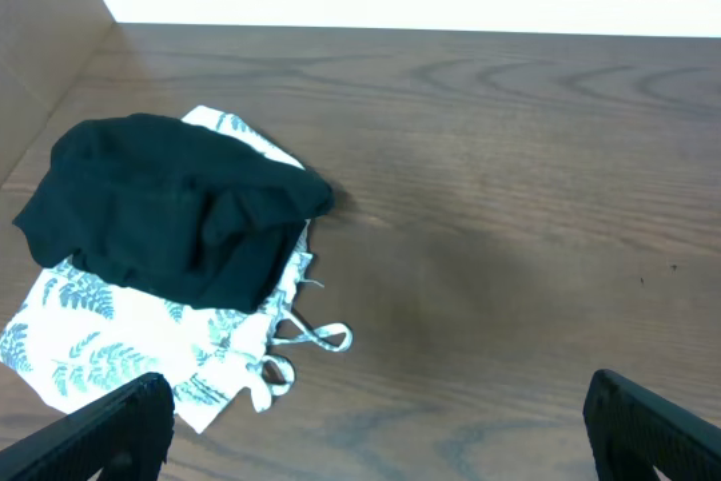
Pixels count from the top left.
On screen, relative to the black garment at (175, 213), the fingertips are lower.
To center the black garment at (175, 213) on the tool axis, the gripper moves 6.0 inches left and 2.2 inches down.
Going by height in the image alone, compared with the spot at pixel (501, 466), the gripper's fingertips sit higher.
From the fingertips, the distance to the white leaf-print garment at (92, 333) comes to 14.3 inches.
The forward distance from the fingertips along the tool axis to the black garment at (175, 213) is 9.5 inches.
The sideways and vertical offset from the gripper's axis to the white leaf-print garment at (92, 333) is 9.3 inches left and 6.3 inches down.
